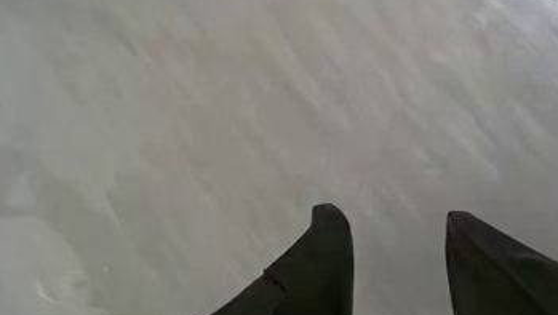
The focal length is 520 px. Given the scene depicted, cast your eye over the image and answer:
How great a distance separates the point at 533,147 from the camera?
129 millimetres

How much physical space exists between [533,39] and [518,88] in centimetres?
1.4

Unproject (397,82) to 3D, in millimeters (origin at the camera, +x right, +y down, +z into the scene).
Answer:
(35, -22, 147)

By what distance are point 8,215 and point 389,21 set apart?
170 millimetres

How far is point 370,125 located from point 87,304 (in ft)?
0.416

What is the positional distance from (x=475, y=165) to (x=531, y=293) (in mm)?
75

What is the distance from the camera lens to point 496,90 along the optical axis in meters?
0.133

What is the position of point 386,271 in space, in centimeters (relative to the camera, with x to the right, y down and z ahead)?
(3.1, 3.3, 14.8)

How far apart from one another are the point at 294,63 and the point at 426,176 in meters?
0.055

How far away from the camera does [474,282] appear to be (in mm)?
82

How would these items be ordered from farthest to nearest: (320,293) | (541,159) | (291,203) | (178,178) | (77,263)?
1. (77,263)
2. (178,178)
3. (291,203)
4. (541,159)
5. (320,293)

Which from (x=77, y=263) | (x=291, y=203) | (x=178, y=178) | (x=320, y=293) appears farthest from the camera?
(x=77, y=263)

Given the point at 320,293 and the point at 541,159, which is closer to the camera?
the point at 320,293

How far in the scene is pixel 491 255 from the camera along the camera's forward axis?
0.078 meters

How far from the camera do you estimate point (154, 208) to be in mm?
189

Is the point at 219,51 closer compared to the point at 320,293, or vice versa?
the point at 320,293

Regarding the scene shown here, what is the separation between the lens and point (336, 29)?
15.6cm

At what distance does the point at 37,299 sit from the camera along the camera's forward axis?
0.215 m

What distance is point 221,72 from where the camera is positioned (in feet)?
0.577

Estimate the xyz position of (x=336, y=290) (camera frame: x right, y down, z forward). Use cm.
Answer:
(0.9, 1.9, 7.5)

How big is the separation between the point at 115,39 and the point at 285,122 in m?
0.077

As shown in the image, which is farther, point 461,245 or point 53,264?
point 53,264

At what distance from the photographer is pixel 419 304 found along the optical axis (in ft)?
0.470
